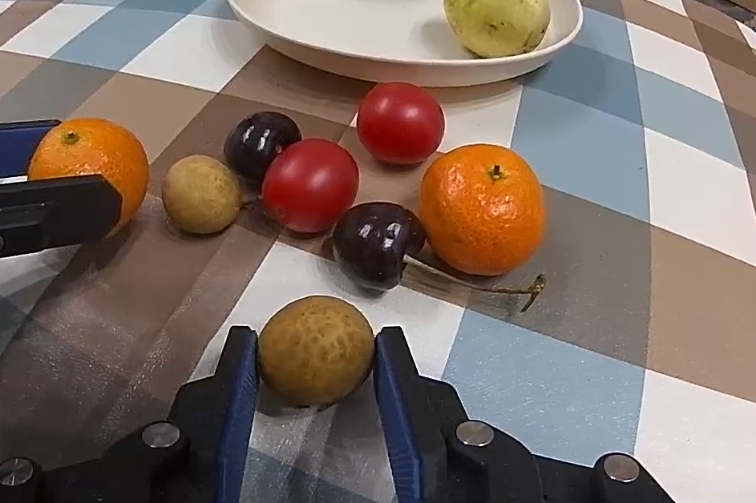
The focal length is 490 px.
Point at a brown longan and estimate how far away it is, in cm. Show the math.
Location: (317, 350)
Opposite edges: (257, 352), (373, 352)
Size in pixels = 373 − 257 = 116 px
Actual size ≈ 2.8 cm
Depth = focal length × actual size / size in pixels = 490 × 2.8 / 116 = 11.8 cm
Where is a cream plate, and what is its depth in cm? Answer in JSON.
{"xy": [292, 22], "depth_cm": 25.4}
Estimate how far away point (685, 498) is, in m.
0.097
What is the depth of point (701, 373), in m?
0.121
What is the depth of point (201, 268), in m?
0.159
